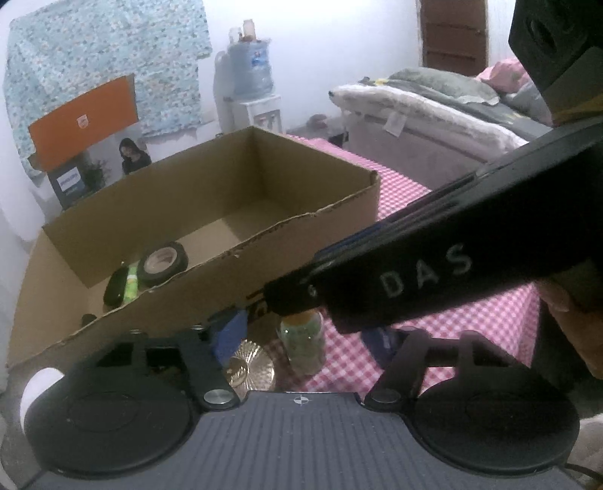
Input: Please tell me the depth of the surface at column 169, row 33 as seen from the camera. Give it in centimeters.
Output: The camera is 113.7 cm from the surface at column 169, row 33.
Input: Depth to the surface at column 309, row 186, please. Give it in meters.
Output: Approximately 0.283 m.
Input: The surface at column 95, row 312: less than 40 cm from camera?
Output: yes
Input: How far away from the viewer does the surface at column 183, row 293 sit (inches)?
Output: Somewhere near 5.7 in.
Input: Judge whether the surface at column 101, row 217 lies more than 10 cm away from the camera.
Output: yes
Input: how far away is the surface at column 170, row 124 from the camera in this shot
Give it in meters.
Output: Maybe 1.469 m.
